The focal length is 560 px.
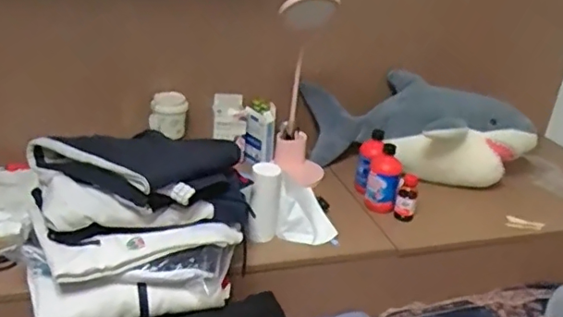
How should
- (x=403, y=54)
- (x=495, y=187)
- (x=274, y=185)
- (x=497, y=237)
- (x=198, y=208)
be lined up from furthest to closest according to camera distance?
(x=403, y=54), (x=495, y=187), (x=497, y=237), (x=274, y=185), (x=198, y=208)

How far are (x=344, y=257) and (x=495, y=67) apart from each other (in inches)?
34.77

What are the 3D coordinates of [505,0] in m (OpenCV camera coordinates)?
(0.648, -0.458, 1.641)

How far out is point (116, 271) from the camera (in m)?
0.898

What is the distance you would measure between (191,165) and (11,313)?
0.411m

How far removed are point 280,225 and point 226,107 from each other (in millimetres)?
395

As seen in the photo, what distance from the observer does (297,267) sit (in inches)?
43.55

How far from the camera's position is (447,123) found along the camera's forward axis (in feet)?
4.490

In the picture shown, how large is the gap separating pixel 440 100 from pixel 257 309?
2.491ft

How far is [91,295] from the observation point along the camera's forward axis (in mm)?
893

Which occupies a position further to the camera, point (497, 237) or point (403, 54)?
point (403, 54)

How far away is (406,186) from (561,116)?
47.15 inches

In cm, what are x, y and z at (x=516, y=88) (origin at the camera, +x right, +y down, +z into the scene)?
(71.0, -21.2, 171.2)

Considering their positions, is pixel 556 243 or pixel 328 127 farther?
pixel 328 127

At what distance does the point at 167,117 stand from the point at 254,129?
0.233 meters

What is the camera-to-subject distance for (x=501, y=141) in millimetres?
1382

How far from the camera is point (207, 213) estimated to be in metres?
0.970

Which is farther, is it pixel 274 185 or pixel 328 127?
pixel 328 127

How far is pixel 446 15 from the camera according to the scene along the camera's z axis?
5.314 ft

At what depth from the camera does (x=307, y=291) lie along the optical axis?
117.2 centimetres

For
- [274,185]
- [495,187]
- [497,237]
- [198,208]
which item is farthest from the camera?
[495,187]

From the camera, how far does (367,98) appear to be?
157.9 centimetres

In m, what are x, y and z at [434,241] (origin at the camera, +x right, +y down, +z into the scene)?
(0.342, 0.186, 1.252)
